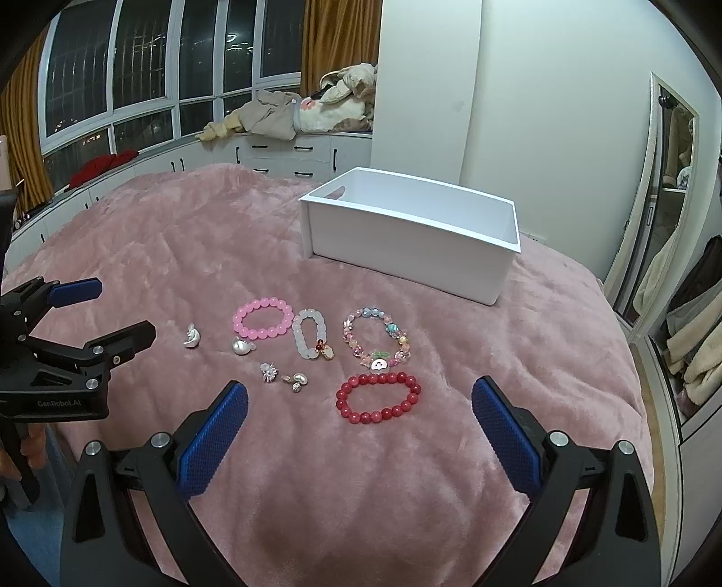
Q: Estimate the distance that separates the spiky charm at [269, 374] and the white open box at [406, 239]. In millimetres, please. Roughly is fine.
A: Approximately 224 millimeters
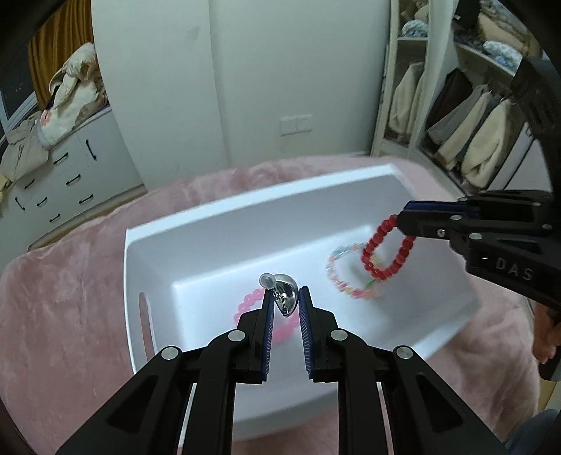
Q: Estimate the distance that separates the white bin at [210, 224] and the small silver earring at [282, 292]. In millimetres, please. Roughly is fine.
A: Approximately 99 millimeters
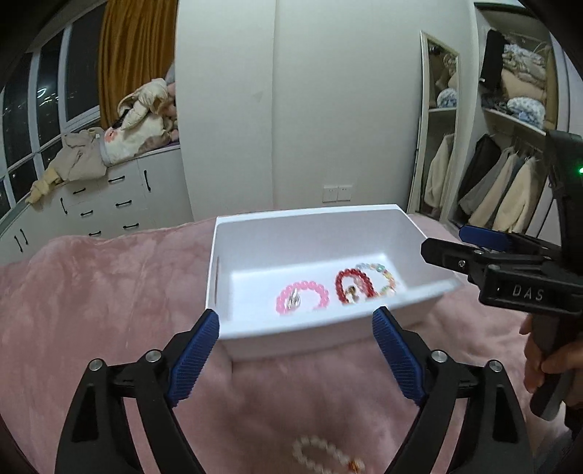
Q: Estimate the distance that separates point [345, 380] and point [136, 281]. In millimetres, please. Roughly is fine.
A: Approximately 358 millimeters
